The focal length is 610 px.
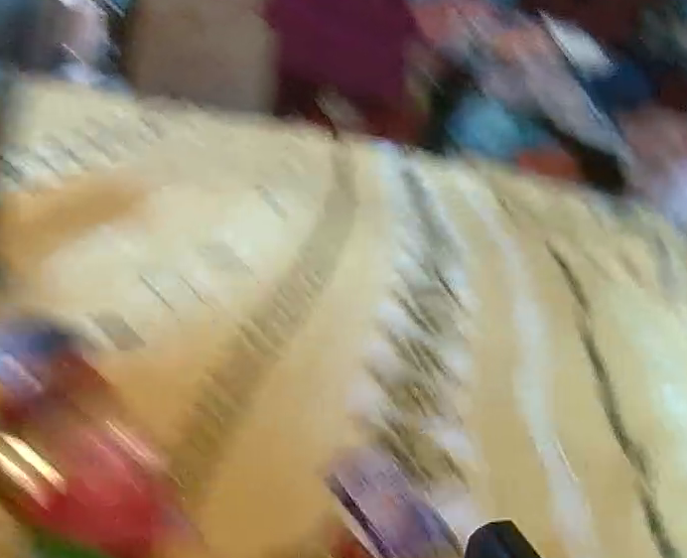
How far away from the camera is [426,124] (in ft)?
5.732

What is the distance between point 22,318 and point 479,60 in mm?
1577

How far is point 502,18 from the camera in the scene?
1.623 meters

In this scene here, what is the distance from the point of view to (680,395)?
548mm

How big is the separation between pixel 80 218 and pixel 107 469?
38.2cm

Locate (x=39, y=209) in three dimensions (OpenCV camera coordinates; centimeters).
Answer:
(-31.4, -8.0, 58.3)

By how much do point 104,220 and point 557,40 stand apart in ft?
4.753

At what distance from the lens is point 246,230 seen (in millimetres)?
662

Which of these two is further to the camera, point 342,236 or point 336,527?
point 342,236

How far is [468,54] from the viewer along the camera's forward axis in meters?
1.649

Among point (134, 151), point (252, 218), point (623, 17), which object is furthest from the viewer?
point (623, 17)

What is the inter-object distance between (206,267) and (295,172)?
44.2 centimetres

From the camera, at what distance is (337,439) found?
37.5 cm

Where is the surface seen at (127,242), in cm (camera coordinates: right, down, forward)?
(-20.3, -3.7, 55.6)

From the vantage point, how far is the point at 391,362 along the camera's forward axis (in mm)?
484

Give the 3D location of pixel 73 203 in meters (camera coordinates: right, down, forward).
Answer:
(-0.290, -0.090, 0.621)

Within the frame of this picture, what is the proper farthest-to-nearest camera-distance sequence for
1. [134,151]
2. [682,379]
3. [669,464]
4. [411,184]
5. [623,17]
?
[623,17]
[411,184]
[134,151]
[682,379]
[669,464]

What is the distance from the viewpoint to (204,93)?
1671 millimetres

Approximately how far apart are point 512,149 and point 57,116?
122.9cm

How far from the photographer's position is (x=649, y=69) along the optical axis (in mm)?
1440

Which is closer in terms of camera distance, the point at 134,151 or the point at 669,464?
the point at 669,464

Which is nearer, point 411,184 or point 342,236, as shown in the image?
point 342,236

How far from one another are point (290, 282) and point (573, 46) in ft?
4.554
